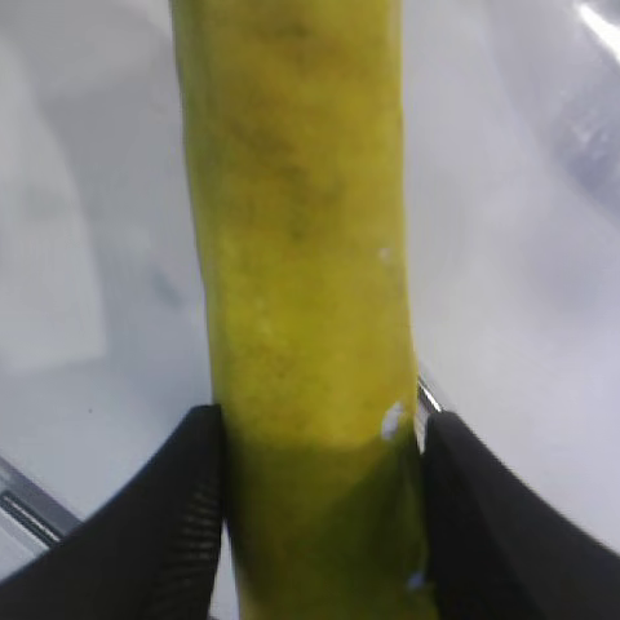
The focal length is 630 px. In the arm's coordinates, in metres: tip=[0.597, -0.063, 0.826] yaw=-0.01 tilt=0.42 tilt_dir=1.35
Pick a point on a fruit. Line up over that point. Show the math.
Fruit: at (301, 258)
Where the gripper would land: (324, 456)
Error right in the picture ~ -0.007 m
Error up in the picture ~ 0.035 m
Picture right, in the arm's axes = (cos(yaw), sin(yaw)) = (cos(-0.01), sin(-0.01)) = (1.000, -0.010)
Picture up, in the arm's axes = (-sin(yaw), cos(yaw)) = (0.010, 1.000)
Move = error right * picture right + error up * picture up = -0.007 * (1.000, -0.010) + 0.035 * (0.010, 1.000) = (-0.007, 0.035) m
Target = tip + move = (0.597, -0.063) + (-0.007, 0.035) = (0.590, -0.028) m
Length of the move = sqrt((-0.007)**2 + 0.035**2) = 0.036 m
Lined up before the move (within 0.02 m)? 0.036 >= 0.02, so no
